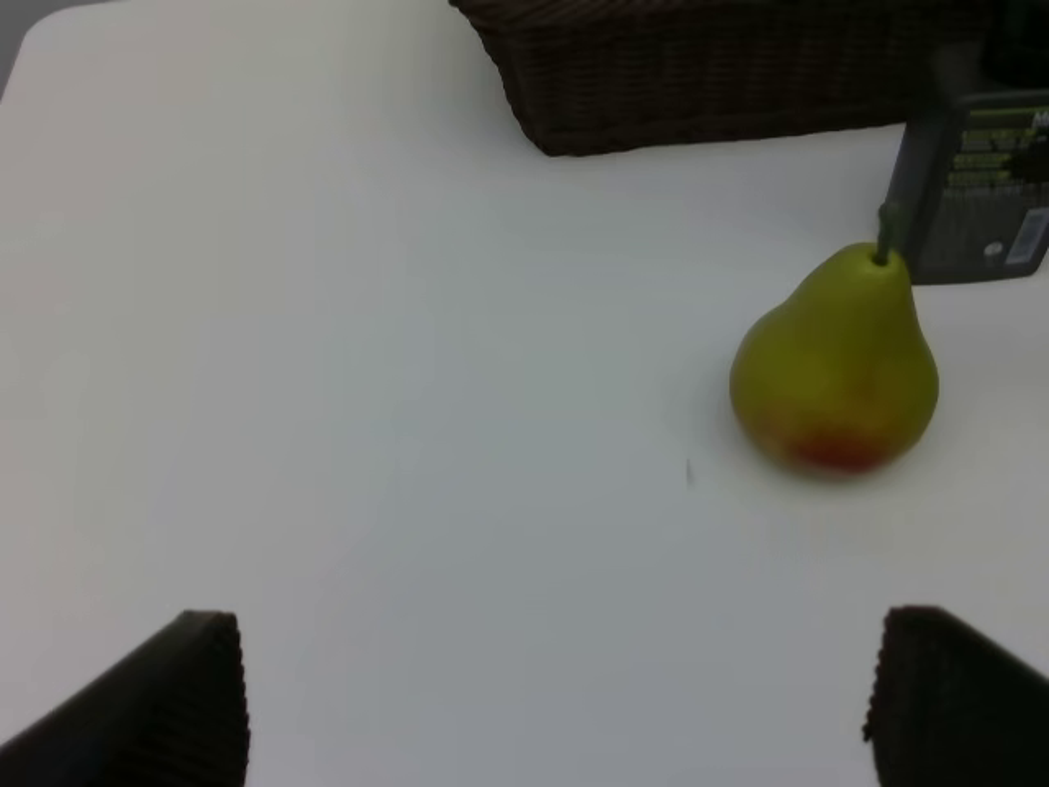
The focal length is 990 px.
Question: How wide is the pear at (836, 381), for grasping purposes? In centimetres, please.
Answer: About 7.0 centimetres.

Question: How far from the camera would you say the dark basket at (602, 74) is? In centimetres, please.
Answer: About 45.3 centimetres.

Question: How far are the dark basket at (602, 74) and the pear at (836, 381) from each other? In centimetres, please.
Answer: About 19.9 centimetres.

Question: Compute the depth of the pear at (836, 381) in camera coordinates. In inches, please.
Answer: About 12.9 inches.

